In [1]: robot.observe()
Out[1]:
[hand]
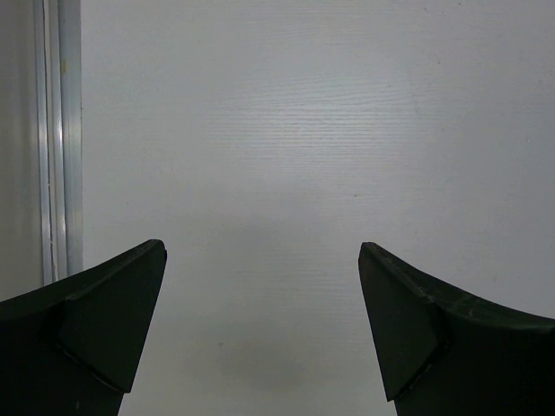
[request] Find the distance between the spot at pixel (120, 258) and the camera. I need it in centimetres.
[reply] 11.9 cm
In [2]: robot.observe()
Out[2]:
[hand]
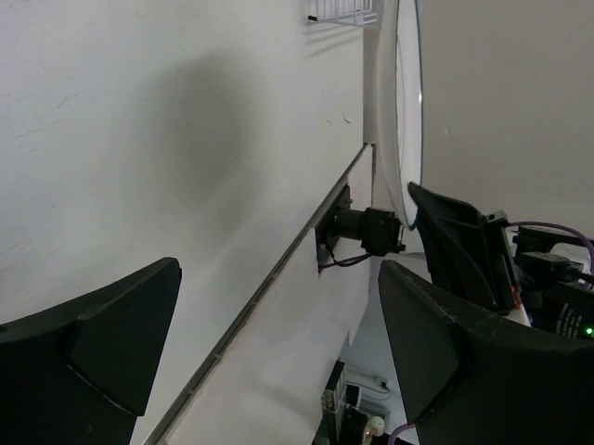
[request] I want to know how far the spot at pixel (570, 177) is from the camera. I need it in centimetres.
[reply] 78.2 cm
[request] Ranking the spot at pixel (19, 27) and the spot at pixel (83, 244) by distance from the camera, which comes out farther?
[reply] The spot at pixel (83, 244)
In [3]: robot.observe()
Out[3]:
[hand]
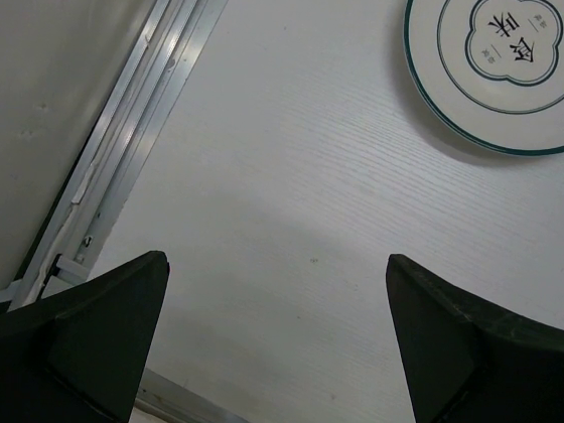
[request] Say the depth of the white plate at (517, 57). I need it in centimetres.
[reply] 29.0 cm
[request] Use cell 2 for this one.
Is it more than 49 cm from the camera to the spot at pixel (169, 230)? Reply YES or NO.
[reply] NO
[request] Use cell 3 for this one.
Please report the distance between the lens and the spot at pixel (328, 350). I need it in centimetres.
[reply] 29.5 cm
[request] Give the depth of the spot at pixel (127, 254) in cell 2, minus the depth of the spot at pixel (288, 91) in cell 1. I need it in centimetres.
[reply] -8.2 cm
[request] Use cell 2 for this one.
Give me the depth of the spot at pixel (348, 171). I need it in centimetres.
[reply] 82.9 cm
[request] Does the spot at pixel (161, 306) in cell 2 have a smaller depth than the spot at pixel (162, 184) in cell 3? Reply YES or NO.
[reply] YES
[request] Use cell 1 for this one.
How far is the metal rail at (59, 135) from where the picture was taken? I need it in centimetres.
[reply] 39.4 cm
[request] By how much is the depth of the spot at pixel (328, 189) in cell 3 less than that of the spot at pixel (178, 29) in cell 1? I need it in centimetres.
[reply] 8.0 cm
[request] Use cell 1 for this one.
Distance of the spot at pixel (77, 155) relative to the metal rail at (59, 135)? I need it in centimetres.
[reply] 3.2 cm
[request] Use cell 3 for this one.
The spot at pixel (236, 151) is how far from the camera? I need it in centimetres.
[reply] 30.9 cm
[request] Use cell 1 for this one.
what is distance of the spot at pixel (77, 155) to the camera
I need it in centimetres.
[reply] 39.2 cm
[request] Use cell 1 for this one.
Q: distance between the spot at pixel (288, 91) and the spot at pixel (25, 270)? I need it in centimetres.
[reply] 36.0 cm
